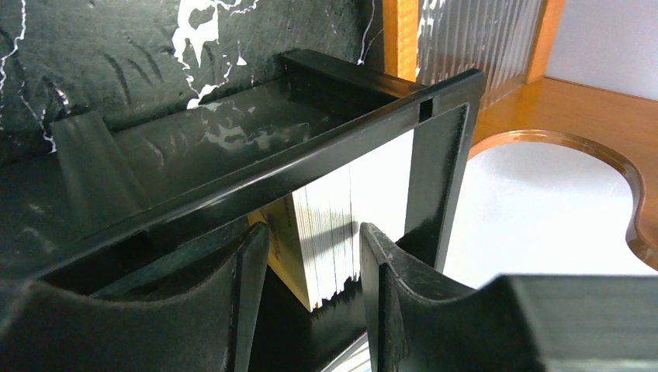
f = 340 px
distance from camera to pixel x=119, y=49:
4 inches.
distance from camera to pixel x=420, y=251:
7 inches.
distance from camera to pixel x=72, y=29:
4 inches.
distance from camera to pixel x=292, y=74:
6 inches.
distance from camera to pixel x=511, y=58:
10 inches.
distance from camera to pixel x=385, y=259:
4 inches.
depth to pixel x=203, y=337:
3 inches.
straight-line distance pixel x=203, y=337 to pixel x=119, y=49:
4 inches.
